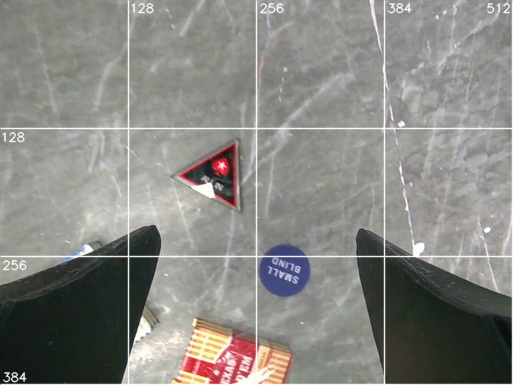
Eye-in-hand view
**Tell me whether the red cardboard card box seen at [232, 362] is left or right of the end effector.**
Left

